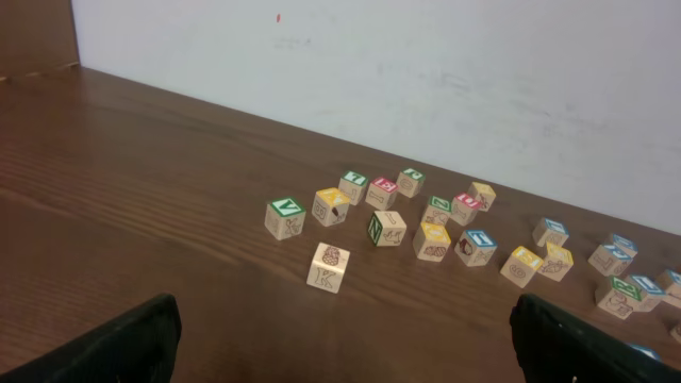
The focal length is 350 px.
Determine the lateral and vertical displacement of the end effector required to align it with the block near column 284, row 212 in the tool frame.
left: 5.9 cm, down: 10.1 cm
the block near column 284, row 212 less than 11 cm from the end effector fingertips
nope
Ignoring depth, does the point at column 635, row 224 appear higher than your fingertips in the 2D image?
yep
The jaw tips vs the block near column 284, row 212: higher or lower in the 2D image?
lower
